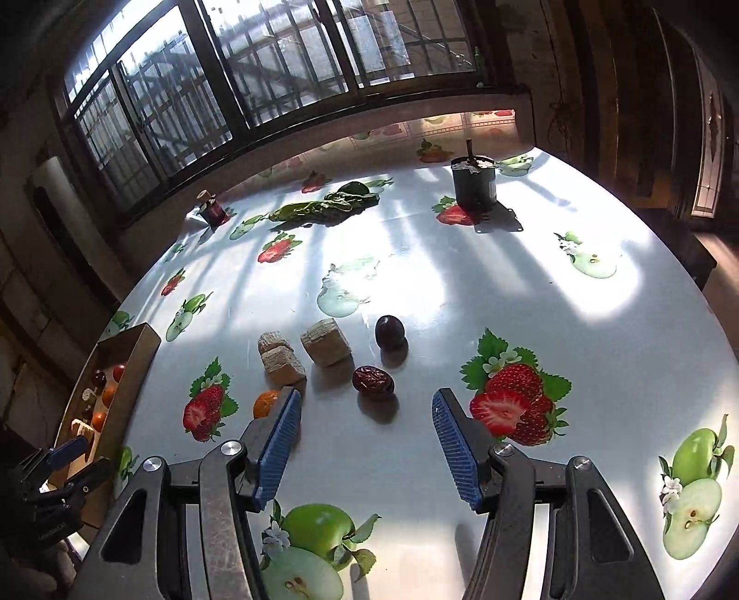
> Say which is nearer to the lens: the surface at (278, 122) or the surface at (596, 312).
The surface at (596, 312).
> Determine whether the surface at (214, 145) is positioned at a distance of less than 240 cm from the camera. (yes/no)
Yes.
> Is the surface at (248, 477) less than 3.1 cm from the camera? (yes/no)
No.
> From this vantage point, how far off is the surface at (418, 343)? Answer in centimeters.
About 21.8 cm.
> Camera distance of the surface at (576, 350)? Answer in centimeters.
About 16.7 cm.
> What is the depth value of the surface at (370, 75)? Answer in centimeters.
About 92.4 cm.
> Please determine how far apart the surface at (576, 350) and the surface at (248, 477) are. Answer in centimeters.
About 21.5 cm.
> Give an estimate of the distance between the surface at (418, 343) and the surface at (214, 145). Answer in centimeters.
About 162.9 cm.
